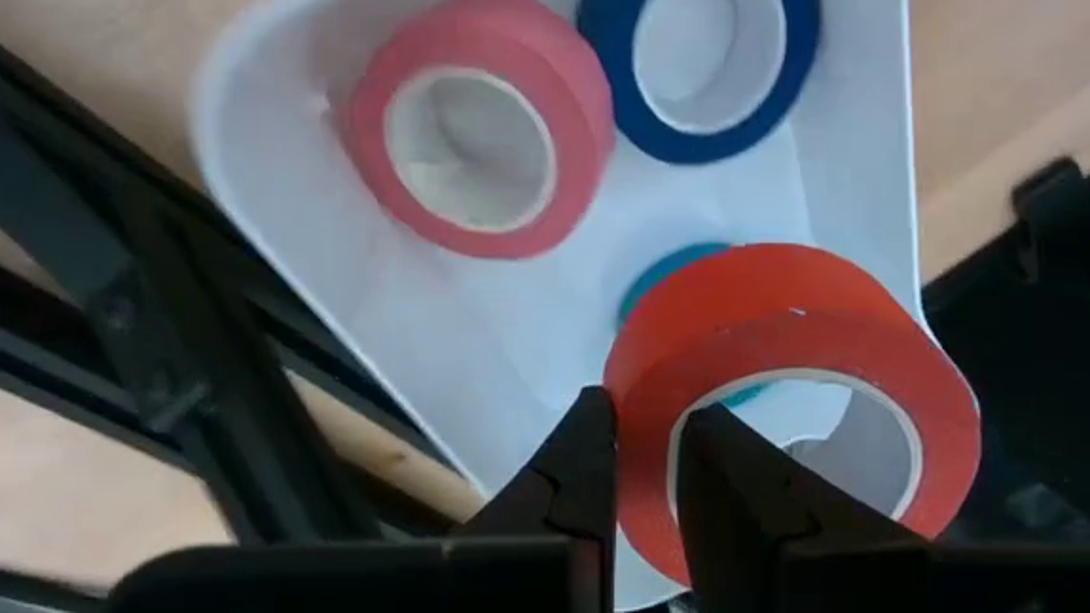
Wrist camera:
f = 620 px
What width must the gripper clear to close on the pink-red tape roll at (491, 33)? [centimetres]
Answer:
Just about 6.2 cm.
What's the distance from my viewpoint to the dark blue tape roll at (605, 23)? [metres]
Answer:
0.157 m.
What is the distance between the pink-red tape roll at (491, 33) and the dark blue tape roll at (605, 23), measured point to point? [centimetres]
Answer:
It comes to 3.6 cm.
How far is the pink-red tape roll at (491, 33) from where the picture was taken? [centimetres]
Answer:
Close to 13.5 cm.
